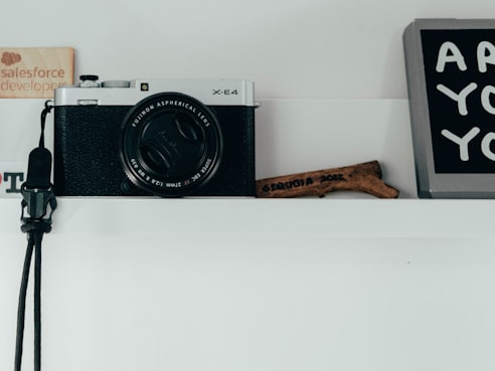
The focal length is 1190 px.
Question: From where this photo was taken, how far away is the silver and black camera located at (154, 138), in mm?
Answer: ~707 millimeters

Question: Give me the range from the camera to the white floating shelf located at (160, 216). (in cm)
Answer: ~69.0 centimeters

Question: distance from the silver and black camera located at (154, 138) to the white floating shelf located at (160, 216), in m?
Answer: ~0.048 meters

